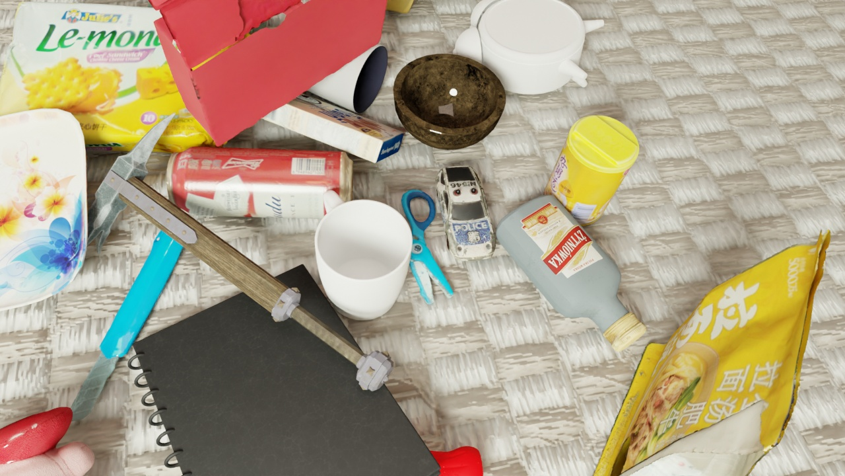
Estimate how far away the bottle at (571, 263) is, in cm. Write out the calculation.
Endpoints: (516, 208), (633, 343)
Real size ~ 17.0 cm
Size in the image = sqrt((633 - 516)**2 + (343 - 208)**2) = 179 px
Focal length ~ 610 px
Depth = focal length * real size / size in the image = 610 * 17.0 / 179 = 57.9 cm
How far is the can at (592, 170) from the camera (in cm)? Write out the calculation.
Endpoints: (620, 121), (566, 209)
Real size ~ 10.3 cm
Size in the image = sqrt((620 - 566)**2 + (209 - 121)**2) = 103 px
Depth = focal length * real size / size in the image = 610 * 10.3 / 103 = 61.0 cm
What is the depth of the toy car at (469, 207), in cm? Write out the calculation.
Endpoints: (456, 165), (475, 259)
Real size ~ 9.7 cm
Size in the image = sqrt((475 - 456)**2 + (259 - 165)**2) = 96 px
Depth = focal length * real size / size in the image = 610 * 9.7 / 96 = 61.6 cm
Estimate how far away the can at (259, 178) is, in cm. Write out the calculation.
Endpoints: (166, 180), (352, 186)
Real size ~ 18.1 cm
Size in the image = sqrt((352 - 166)**2 + (186 - 180)**2) = 186 px
Depth = focal length * real size / size in the image = 610 * 18.1 / 186 = 59.4 cm
